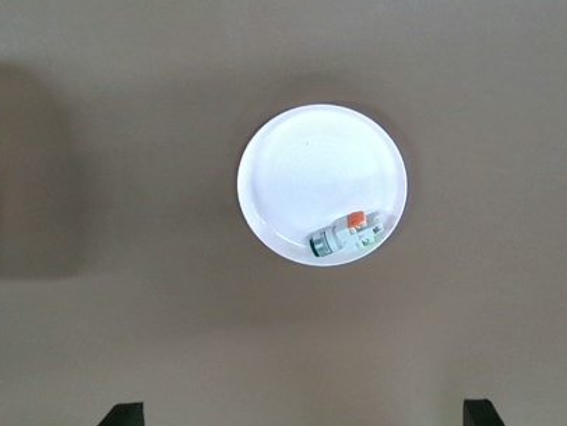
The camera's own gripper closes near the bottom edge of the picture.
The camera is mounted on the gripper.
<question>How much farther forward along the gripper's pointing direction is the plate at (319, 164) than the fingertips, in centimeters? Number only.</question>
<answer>44.3</answer>
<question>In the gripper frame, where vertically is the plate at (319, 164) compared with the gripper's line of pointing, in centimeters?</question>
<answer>up: 6.4</answer>
